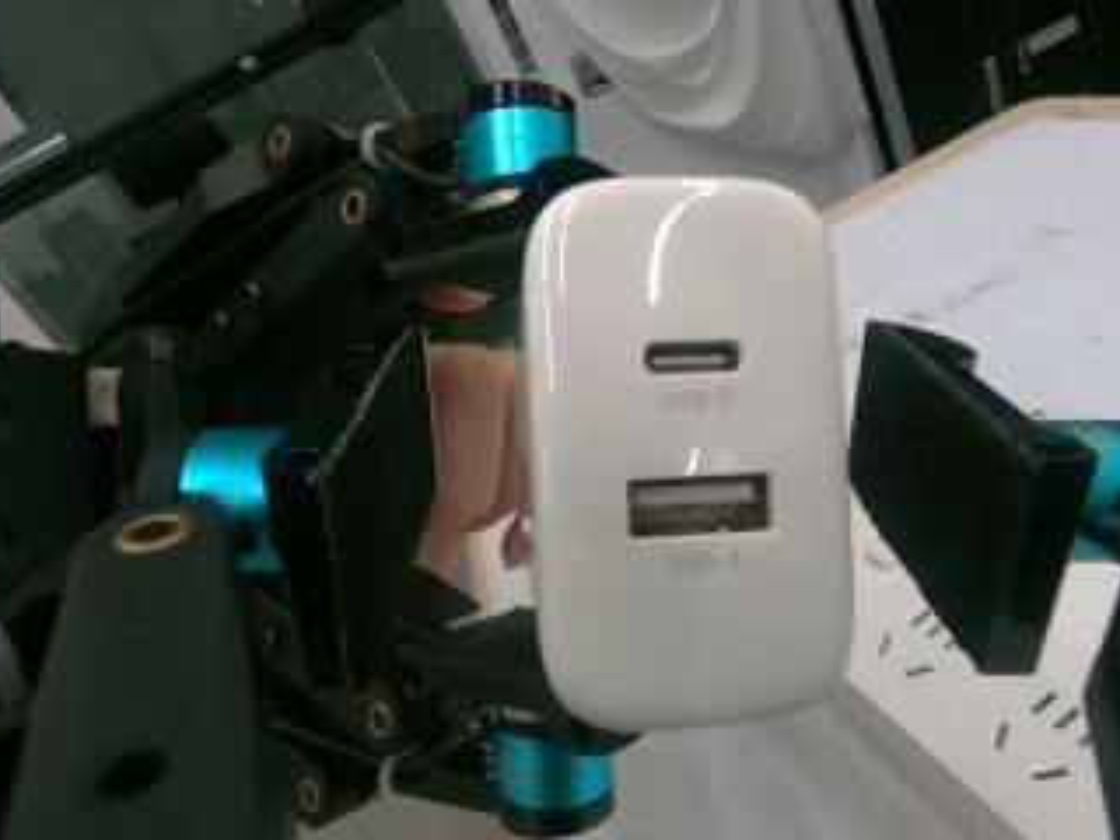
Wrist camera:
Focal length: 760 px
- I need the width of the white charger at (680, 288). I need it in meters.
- Around 0.028 meters, I'd say.
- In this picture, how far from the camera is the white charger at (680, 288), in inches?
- Somewhere near 2.7 inches.
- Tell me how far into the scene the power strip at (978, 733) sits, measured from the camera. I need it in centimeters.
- The camera is 19.3 centimeters from the power strip at (978, 733).
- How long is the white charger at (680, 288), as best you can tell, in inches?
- Roughly 2.0 inches at its longest.
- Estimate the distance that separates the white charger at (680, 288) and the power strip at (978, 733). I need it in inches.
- ~7.1 inches
